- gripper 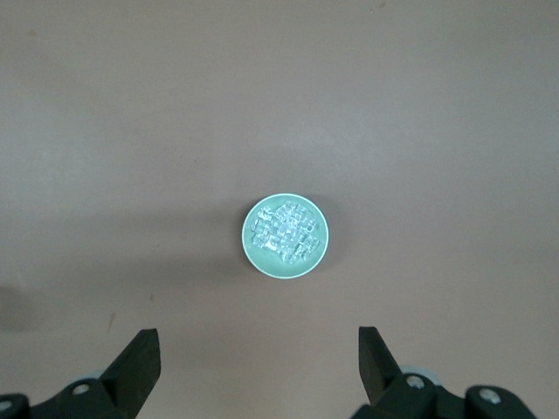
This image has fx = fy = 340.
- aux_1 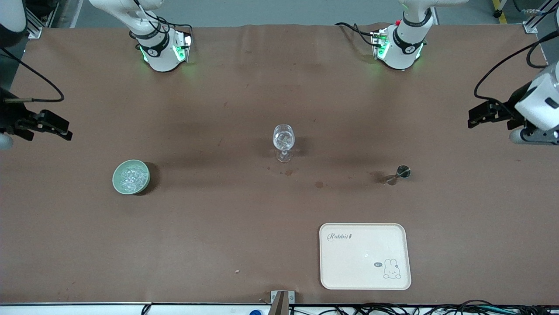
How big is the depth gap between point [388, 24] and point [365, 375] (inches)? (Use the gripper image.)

16.0 inches

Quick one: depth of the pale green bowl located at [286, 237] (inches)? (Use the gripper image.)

21.7 inches

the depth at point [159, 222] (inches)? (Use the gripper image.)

22.7 inches

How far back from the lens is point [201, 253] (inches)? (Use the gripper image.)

22.9 inches

